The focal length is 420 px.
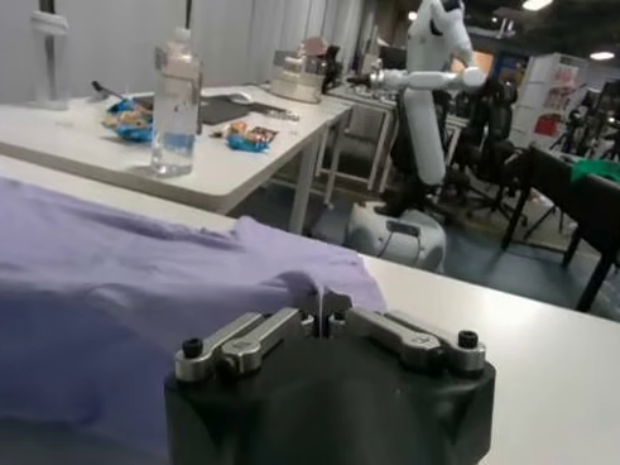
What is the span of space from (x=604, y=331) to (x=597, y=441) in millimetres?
221

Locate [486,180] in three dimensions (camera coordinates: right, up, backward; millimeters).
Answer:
(1510, 446, -3494)

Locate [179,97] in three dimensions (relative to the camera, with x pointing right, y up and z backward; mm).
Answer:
(-204, 212, -672)

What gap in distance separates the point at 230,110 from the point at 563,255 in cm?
275.9

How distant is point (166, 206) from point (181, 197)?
0.279ft

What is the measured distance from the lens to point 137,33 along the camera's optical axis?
8.030ft

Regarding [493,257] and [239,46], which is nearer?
[493,257]

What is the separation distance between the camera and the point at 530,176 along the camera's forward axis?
2679 millimetres

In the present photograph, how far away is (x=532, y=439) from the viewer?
318 millimetres

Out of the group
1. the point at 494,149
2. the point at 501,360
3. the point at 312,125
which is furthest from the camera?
the point at 494,149

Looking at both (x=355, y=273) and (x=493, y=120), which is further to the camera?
(x=493, y=120)

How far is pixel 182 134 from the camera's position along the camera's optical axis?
69.7 centimetres

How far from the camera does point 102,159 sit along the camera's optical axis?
0.714m

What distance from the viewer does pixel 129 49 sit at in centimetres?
242.3

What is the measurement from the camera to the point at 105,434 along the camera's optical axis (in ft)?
0.865

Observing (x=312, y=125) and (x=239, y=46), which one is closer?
(x=312, y=125)

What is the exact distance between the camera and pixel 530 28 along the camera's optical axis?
6331 millimetres

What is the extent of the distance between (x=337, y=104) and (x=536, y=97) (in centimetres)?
327.8

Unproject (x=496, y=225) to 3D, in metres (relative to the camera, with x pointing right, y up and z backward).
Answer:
(1.607, 0.060, -3.510)

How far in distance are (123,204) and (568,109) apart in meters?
5.267

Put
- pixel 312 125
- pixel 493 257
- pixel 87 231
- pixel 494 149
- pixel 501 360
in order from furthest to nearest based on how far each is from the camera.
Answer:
pixel 494 149 > pixel 493 257 > pixel 312 125 > pixel 87 231 > pixel 501 360

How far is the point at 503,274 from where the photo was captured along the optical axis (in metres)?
2.625

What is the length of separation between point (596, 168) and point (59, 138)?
2.450 meters
